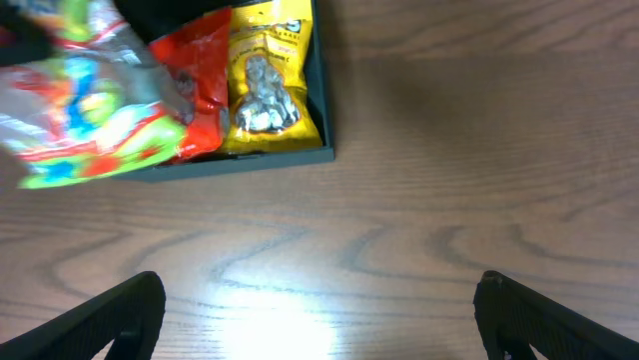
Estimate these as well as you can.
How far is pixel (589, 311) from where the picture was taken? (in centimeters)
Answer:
Roughly 31.3 cm.
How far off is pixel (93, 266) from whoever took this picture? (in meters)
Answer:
Roughly 0.352 m.
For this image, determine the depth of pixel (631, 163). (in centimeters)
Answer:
Roughly 32.2 cm.
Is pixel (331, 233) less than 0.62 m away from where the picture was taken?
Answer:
Yes.
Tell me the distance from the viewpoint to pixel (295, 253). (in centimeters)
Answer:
Roughly 33.8 cm.
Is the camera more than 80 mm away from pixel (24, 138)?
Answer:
Yes.
